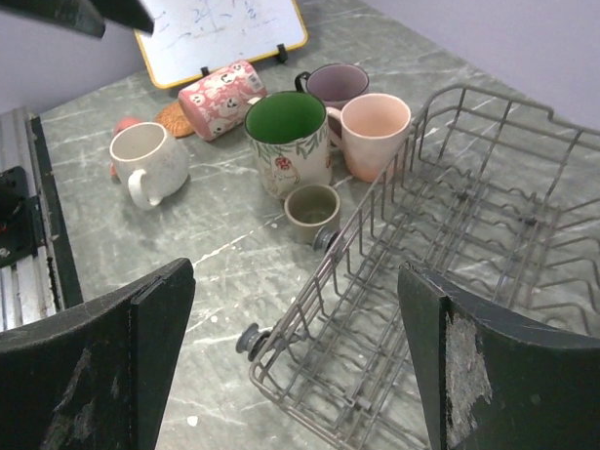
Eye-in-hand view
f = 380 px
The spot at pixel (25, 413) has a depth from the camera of 63 mm.
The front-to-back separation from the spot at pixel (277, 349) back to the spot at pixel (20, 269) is 185 mm.
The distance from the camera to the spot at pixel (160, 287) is 119 mm.
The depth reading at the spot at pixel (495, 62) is 611 mm.
